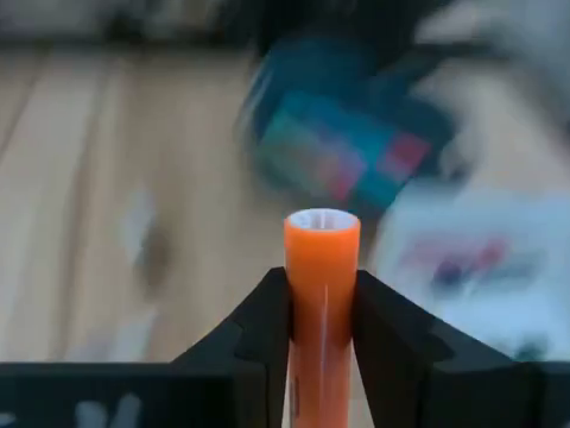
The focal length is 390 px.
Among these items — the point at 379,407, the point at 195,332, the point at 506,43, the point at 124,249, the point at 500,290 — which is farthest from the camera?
the point at 506,43

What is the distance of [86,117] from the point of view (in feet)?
1.30

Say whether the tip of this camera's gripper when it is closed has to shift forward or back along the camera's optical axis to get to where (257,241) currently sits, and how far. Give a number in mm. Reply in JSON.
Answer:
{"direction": "forward", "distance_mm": 229}

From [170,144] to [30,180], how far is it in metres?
0.13

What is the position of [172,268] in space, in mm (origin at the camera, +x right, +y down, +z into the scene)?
(-91, 44, 312)

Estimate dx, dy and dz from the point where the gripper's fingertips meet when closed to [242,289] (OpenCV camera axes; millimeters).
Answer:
(-44, 42, 202)

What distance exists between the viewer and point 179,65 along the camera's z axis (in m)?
0.47

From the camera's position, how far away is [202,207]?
0.35m

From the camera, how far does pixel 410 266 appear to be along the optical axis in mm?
337

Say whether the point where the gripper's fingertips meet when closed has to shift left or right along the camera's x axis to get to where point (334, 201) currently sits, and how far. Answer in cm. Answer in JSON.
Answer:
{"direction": "right", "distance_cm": 3.6}

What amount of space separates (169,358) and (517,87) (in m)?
0.58

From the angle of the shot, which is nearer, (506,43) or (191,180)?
(191,180)

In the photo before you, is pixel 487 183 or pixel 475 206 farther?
pixel 487 183

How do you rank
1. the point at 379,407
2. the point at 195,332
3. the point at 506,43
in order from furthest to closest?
the point at 506,43, the point at 195,332, the point at 379,407

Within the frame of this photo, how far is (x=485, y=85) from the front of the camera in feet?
1.79

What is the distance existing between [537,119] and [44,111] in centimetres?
59.9

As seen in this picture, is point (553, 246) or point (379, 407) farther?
point (553, 246)

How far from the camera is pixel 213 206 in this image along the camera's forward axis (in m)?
0.35

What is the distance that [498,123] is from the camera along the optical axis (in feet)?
1.63

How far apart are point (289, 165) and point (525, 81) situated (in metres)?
0.43

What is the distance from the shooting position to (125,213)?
1.102 ft

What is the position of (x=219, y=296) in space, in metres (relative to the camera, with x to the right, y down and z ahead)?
(-0.052, 0.065, 0.304)

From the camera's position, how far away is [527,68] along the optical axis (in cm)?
56.2

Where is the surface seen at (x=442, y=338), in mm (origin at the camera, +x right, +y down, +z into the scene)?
(27, 22, 67)

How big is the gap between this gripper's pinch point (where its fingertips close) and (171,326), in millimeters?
210

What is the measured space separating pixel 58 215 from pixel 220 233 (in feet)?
0.45

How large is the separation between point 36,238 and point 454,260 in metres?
0.35
